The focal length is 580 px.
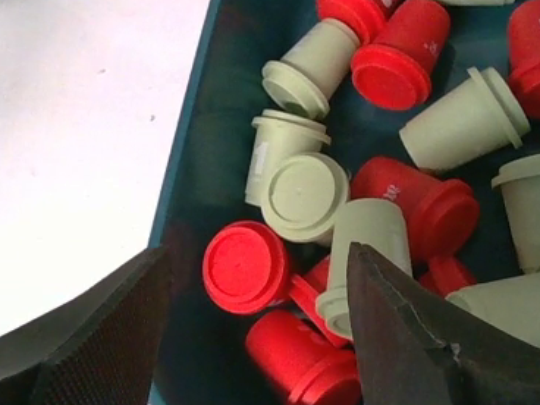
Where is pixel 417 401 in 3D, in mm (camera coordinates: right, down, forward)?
(21, 29, 84)

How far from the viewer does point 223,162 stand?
0.845 feet

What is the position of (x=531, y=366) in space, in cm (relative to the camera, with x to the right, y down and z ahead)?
(3.3, 2.0, 7.2)

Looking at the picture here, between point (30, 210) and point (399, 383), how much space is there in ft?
1.00

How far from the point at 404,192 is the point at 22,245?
0.23m

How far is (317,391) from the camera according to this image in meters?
0.21

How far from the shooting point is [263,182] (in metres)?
0.25

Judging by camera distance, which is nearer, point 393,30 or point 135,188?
point 393,30

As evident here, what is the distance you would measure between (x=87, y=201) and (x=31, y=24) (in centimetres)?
16.0

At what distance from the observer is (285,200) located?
0.23 m

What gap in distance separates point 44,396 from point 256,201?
0.20 metres

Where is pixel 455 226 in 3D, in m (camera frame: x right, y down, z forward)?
(0.071, 0.009, 0.223)

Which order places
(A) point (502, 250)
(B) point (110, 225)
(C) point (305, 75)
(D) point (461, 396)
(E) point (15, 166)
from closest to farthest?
1. (D) point (461, 396)
2. (A) point (502, 250)
3. (C) point (305, 75)
4. (B) point (110, 225)
5. (E) point (15, 166)

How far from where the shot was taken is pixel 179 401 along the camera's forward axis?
0.20m

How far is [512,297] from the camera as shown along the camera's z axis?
17.8 cm

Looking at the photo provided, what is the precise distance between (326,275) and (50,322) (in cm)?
14.4

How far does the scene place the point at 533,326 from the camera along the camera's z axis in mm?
172

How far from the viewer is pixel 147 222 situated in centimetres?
31.0

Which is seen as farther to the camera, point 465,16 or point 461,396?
point 465,16

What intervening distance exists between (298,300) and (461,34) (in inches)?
5.74

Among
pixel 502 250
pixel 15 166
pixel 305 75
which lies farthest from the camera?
pixel 15 166

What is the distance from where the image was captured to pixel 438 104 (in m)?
0.23

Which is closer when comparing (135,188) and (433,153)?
(433,153)
